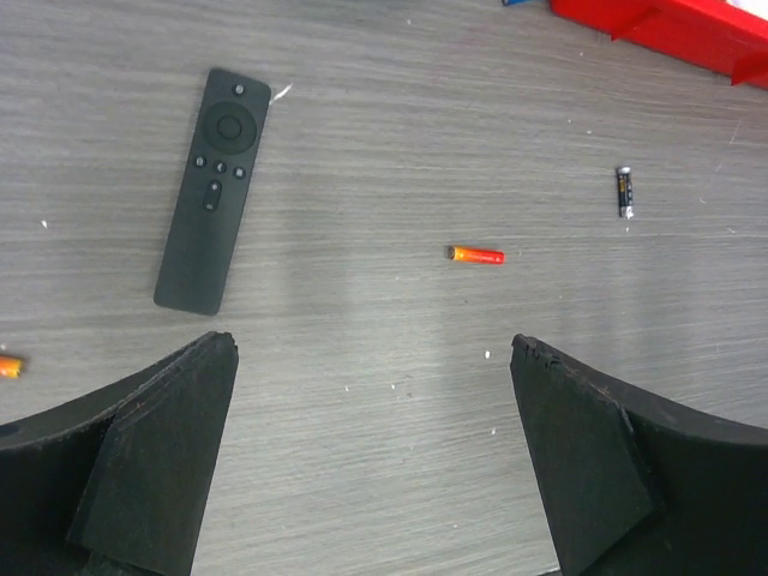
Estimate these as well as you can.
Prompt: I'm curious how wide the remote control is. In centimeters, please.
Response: 3.8

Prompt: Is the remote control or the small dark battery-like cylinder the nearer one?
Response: remote control

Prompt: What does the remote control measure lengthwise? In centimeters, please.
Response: 14.7

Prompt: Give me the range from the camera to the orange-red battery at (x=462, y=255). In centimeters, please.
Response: 34.4

